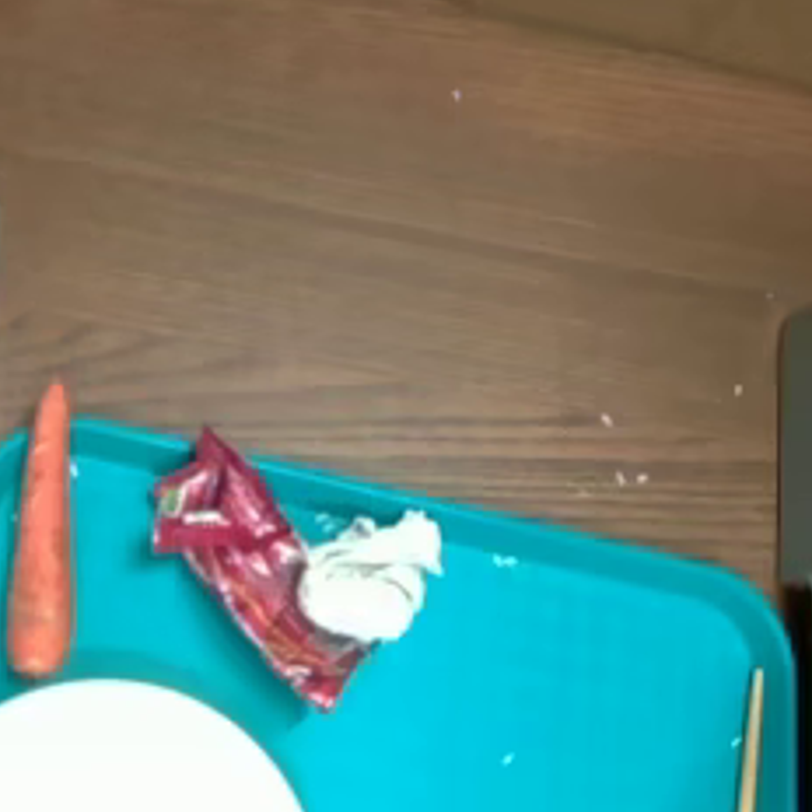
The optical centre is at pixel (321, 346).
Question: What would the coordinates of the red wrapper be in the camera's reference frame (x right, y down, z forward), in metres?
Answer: (-0.045, 0.078, 0.509)

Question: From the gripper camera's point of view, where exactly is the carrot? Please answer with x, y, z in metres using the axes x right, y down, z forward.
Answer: (-0.118, 0.111, 0.480)

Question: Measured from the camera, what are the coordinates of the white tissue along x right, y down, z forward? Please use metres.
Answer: (0.021, 0.102, 0.517)

